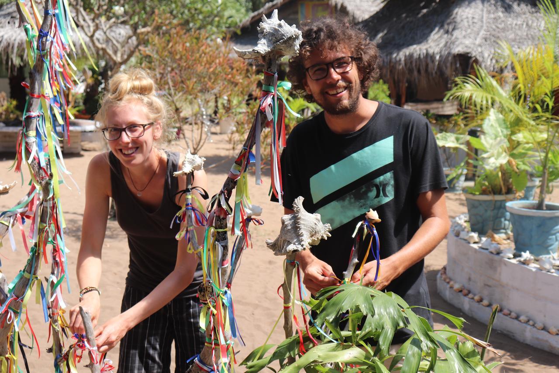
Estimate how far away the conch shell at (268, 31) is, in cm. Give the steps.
Endpoints: (232, 48), (299, 48)
True size ≈ 14.3 cm
Size in the image = 299 − 232 = 67 px
Focal length ≈ 520 px
Distance = focal length × true size ÷ size in the image = 520 × 14.3 ÷ 67 = 111.0 cm
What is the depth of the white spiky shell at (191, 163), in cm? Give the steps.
Endpoints: (189, 149), (173, 176)
True size ≈ 7.7 cm
Size in the image = √((189 − 173)² + (176 − 149)²) = 31 px
Distance = focal length × true size ÷ size in the image = 520 × 7.7 ÷ 31 = 129.2 cm
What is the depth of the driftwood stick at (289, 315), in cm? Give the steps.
Endpoints: (289, 254), (288, 364)
True size ≈ 27.5 cm
Size in the image = √((289 − 288)² + (364 − 254)²) = 110 px
Distance = focal length × true size ÷ size in the image = 520 × 27.5 ÷ 110 = 130.0 cm
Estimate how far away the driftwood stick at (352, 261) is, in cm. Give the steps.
Endpoints: (359, 240), (344, 282)
True size ≈ 12.2 cm
Size in the image = √((359 − 344)² + (282 − 240)²) = 45 px
Distance = focal length × true size ÷ size in the image = 520 × 12.2 ÷ 45 = 141.0 cm
